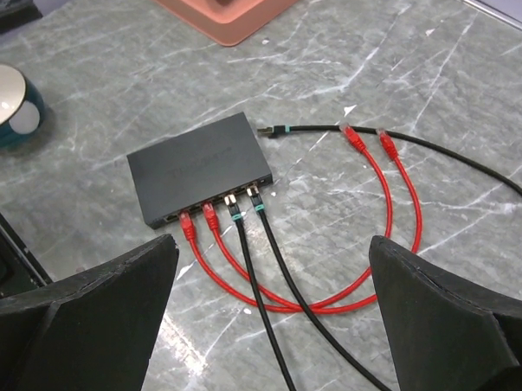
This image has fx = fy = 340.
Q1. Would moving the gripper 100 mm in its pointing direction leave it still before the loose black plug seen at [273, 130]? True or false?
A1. true

